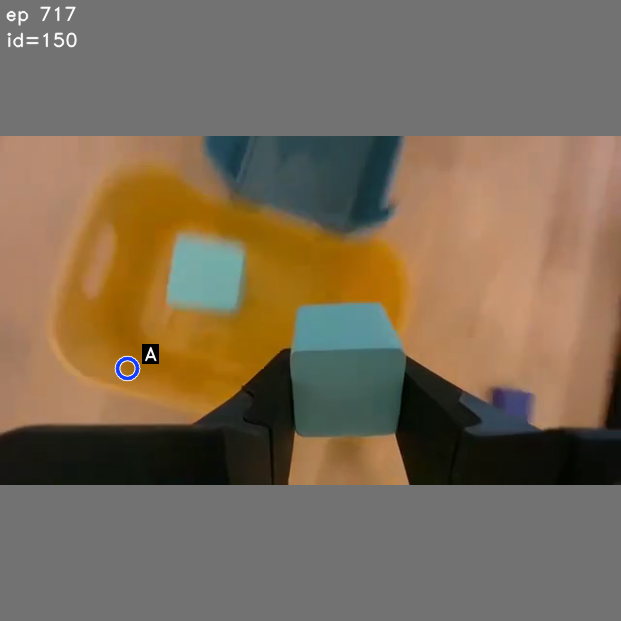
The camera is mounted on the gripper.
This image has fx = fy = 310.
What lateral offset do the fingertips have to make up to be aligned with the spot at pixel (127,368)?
Left 0.118 m.
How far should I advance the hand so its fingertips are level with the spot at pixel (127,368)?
About 0.061 m.
